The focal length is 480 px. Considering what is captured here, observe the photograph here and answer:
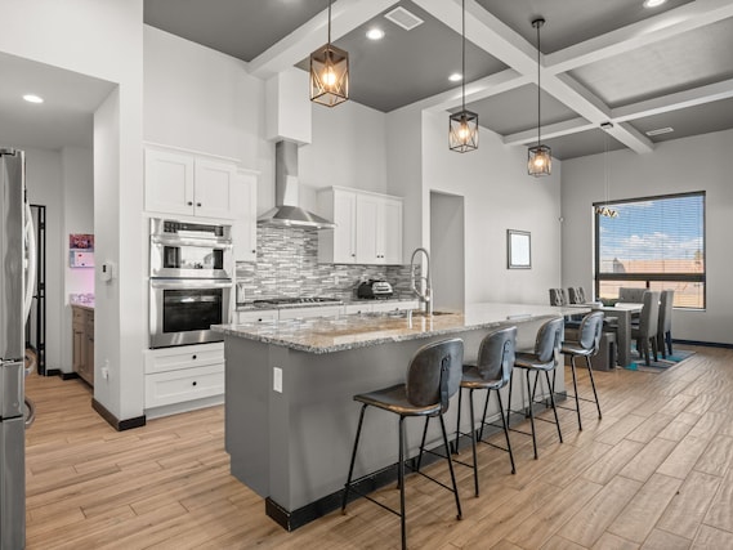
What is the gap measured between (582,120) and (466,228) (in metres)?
2.23

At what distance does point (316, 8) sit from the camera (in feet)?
13.1

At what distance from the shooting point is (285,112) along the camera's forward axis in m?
5.09

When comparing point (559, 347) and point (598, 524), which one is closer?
point (598, 524)

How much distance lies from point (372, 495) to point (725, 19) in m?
5.00

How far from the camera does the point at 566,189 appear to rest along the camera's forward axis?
9.48 metres

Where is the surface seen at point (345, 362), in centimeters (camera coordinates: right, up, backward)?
(-11, -47, -254)

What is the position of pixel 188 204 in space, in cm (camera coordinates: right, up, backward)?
(-154, 62, -413)

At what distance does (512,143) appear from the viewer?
25.9 feet

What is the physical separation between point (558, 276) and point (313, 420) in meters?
8.12

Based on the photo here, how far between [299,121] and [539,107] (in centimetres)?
311

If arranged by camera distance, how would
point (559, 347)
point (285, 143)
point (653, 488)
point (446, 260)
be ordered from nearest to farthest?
point (653, 488), point (559, 347), point (285, 143), point (446, 260)

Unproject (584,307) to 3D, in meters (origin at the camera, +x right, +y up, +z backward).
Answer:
(2.75, -0.41, -6.12)

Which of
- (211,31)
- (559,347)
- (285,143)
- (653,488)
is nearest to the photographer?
(653,488)

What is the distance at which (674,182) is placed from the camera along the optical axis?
322 inches

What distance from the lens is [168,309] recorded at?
12.9 feet

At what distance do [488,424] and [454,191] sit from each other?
4084mm

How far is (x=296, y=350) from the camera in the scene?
229 cm

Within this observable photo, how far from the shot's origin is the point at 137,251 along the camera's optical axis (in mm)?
3787

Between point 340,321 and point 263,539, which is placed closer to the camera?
point 263,539

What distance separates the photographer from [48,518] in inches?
92.3

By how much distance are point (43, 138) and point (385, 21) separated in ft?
12.7
